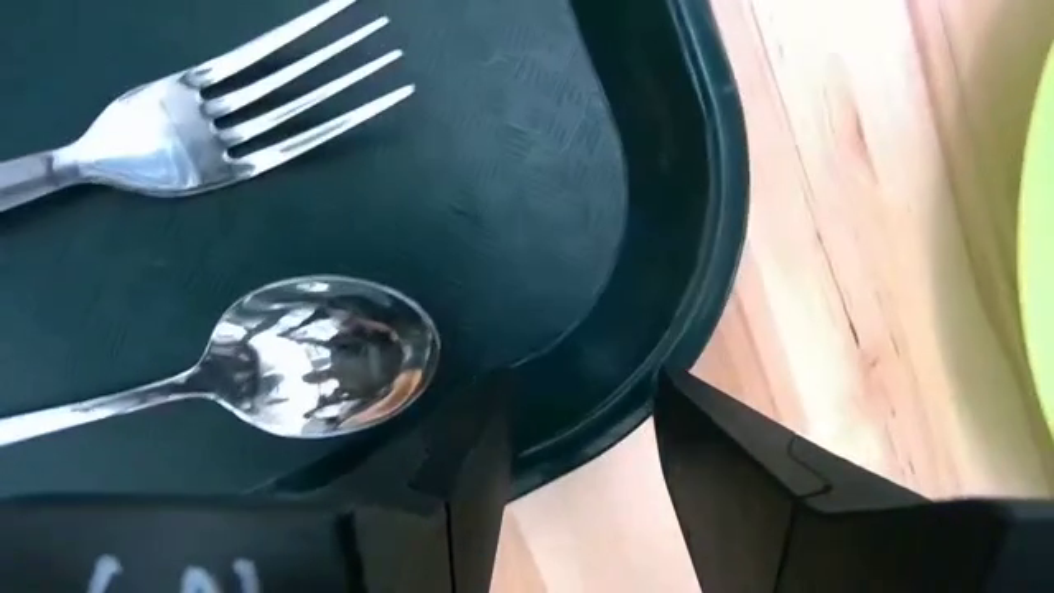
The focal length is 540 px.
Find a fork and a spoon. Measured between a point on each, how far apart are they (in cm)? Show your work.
Fork: at (152, 149), depth ≈ 11.0 cm
Spoon: at (317, 364), depth ≈ 10.7 cm
Gap in the image plane ≈ 5.7 cm
Depth gap = 11.0 − 10.7 = 0.3 cm
Straight-line distance = √(gap in the image plane² + depth gap²) = √(5.7² + 0.3²) = 5.7 cm
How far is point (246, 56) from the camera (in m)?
0.114
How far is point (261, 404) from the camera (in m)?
0.110
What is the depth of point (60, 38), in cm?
10.9
